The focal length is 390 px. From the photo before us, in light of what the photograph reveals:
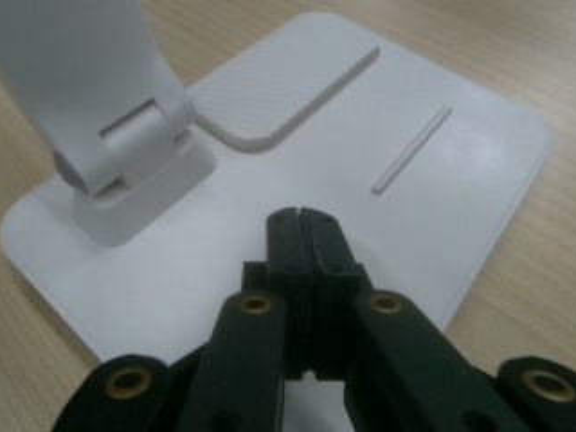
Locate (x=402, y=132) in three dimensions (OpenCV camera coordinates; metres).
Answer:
(0.042, -0.031, 0.149)

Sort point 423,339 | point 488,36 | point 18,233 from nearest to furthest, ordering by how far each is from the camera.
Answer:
1. point 423,339
2. point 18,233
3. point 488,36

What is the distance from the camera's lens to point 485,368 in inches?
4.62

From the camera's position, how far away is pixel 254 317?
0.07m

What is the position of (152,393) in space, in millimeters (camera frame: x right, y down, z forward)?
(-18, 24, 52)

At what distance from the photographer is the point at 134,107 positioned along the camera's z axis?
0.329 ft

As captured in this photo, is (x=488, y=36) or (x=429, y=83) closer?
(x=429, y=83)

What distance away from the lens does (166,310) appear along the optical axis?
0.344 ft

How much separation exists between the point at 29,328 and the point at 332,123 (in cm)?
12.3

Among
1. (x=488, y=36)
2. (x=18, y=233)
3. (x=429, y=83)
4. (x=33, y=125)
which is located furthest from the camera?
(x=488, y=36)

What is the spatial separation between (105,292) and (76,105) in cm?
5.1

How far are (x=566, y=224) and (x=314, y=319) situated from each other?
0.12 metres

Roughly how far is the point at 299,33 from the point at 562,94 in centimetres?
12.8

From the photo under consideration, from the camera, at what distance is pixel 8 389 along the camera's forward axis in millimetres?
104

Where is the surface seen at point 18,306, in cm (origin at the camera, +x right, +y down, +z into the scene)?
(-8.5, 2.9, 11.8)

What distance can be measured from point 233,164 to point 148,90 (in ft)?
0.13

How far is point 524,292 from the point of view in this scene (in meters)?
0.13

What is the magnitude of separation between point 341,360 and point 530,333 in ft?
0.26

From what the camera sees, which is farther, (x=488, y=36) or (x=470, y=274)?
(x=488, y=36)

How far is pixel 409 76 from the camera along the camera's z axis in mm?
167

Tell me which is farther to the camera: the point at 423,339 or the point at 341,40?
the point at 341,40

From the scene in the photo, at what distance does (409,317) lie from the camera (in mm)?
66

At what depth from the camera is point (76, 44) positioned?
0.283ft
